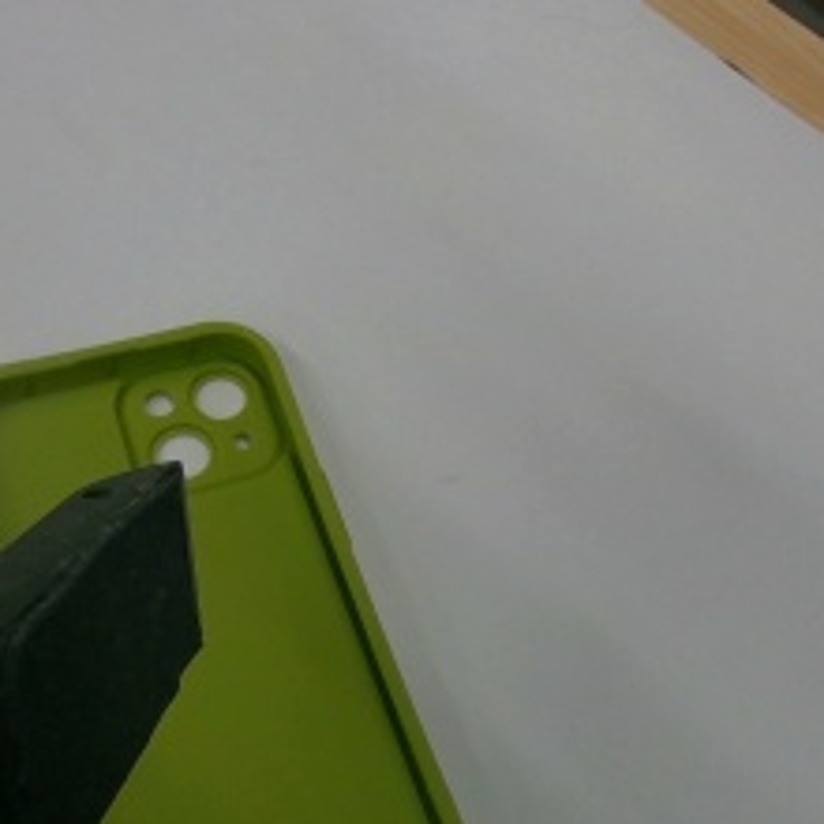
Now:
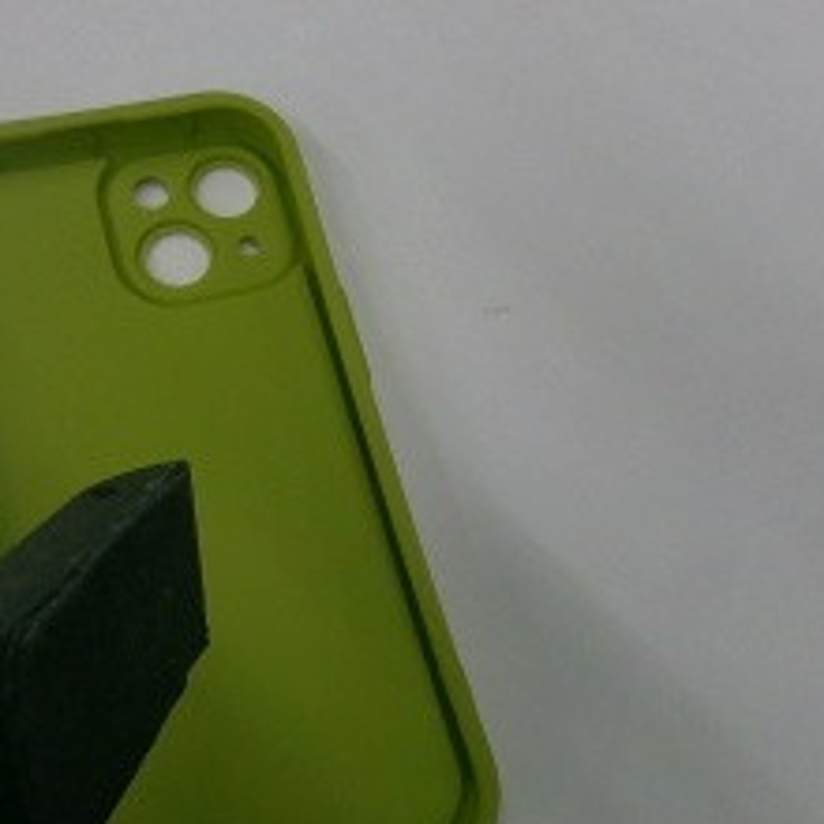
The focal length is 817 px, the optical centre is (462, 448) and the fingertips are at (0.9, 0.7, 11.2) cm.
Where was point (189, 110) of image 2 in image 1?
[189, 338]
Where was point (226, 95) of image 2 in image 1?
[218, 324]
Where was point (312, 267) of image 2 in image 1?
[296, 455]
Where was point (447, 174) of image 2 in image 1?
[402, 370]
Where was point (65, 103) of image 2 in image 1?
[87, 340]
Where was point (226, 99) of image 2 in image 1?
[219, 327]
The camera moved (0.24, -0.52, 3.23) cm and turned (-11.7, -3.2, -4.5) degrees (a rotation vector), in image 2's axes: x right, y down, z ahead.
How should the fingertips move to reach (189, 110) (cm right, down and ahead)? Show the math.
Same point in image 1: (189, 338)
Lens distortion: small
With the camera's turn undone = (189, 338) rotated by (11.7, 3.2, 4.5) degrees = (243, 144)
Disparity in x = 243 - 189 = 54 px
Pixels from centre = 243 - 462 = -219 px
Depth = (focal length * move right - pixels from centre * move ahead) / disparity = (817 * 0.24 - (-219) * 3.23) / 54 = (196.08 - (-707.37)) / 54 = 903.45 / 54 = 16.7 cm
Right of the camera = (x - centre x) * depth / focal length = (189 - 462) * 16.7 / 817 = -5.6 cm
Down from the camera = (y - centre y) * depth / focal length = (110 - 448) * 16.7 / 817 = -6.9 cm
From the fingertips = (right, down, depth) - fingertips = (-5.6, -6.9, 16.7) - (0.9, 0.7, 11.2) = (-6.5, -7.6, 5.5) cm
Between the fingers? no
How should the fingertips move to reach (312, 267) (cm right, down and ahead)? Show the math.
Same point in image 1: (296, 455)
Lens distortion: small
With the camera's turn undone = (296, 455) rotated by (11.7, 3.2, 4.5) degrees = (347, 275)
Disparity in x = 347 - 312 = 35 px
Pixels from centre = 347 - 462 = -115 px
Depth = (focal length * move right - pixels from centre * move ahead) / disparity = (817 * 0.24 - (-115) * 3.23) / 35 = (196.08 - (-371.45)) / 35 = 567.53 / 35 = 16.2 cm
Right of the camera = (x - centre x) * depth / focal length = (312 - 462) * 16.2 / 817 = -3.0 cm
Down from the camera = (y - centre y) * depth / focal length = (267 - 448) * 16.2 / 817 = -3.6 cm
From the fingertips = (right, down, depth) - fingertips = (-3.0, -3.6, 16.2) - (0.9, 0.7, 11.2) = (-3.9, -4.3, 5.0) cm
Between the fingers? no
